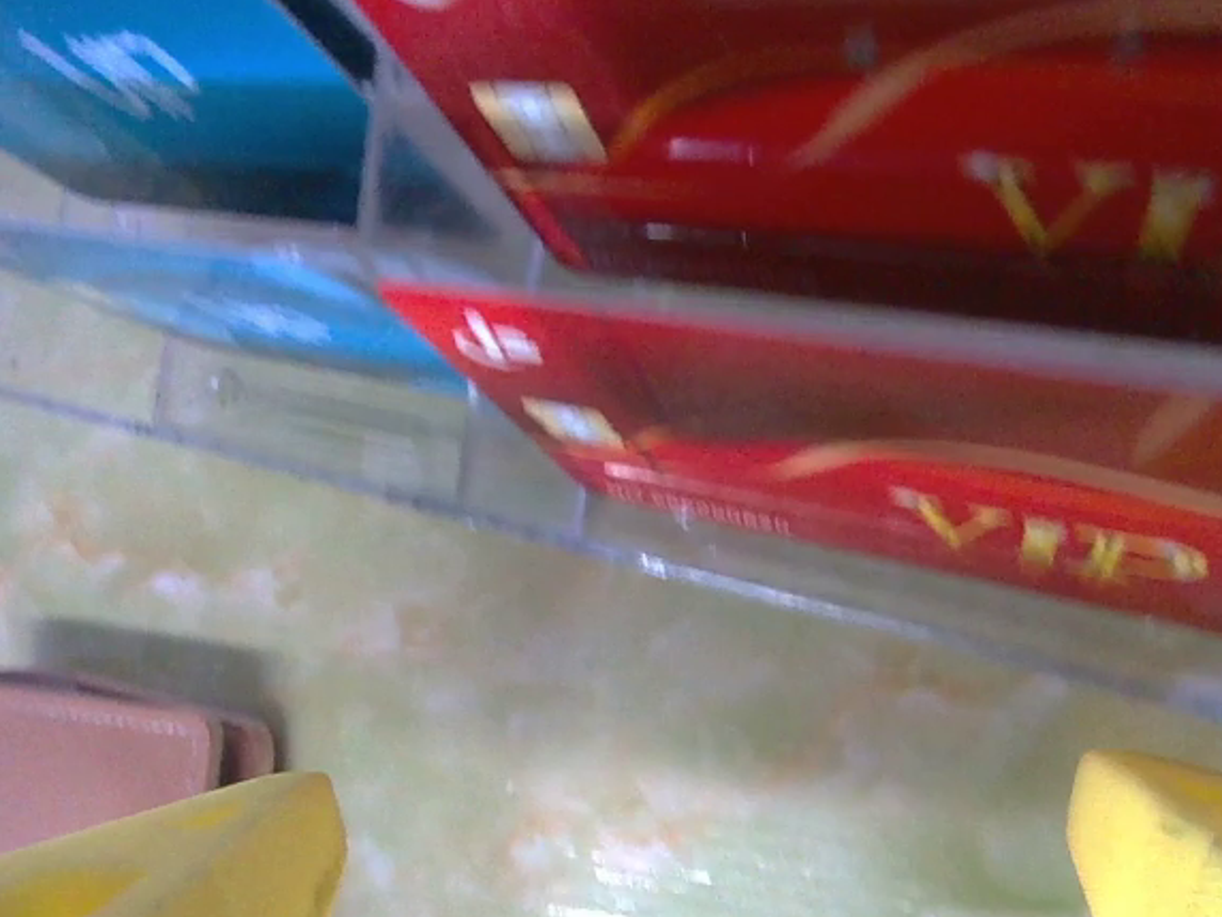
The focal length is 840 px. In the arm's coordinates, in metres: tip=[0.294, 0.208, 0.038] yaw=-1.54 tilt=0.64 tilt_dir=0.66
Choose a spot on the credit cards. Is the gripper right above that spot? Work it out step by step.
Credit cards: at (915, 539)
Where the gripper would land: (775, 748)
Gap right in the picture ≈ 0.022 m
Gap up in the picture ≈ 0.028 m
Picture right, in the arm's axes = (cos(yaw), sin(yaw)) = (cos(-1.54), sin(-1.54)) = (0.031, -1.000)
Picture up, in the arm's axes = (-sin(yaw), cos(yaw)) = (1.000, 0.031)
Move = gap right × picture right + gap up × picture up = 0.022 × (0.031, -1.000) + 0.028 × (1.000, 0.031) = (0.029, -0.021) m
New position = tip + move = (0.294, 0.208) + (0.029, -0.021) = (0.323, 0.187) m
Distance to move = √(0.029² + (-0.021)²) = 0.036 m
Lined up (within 0.02 m)? 0.036 ≥ 0.02, so no
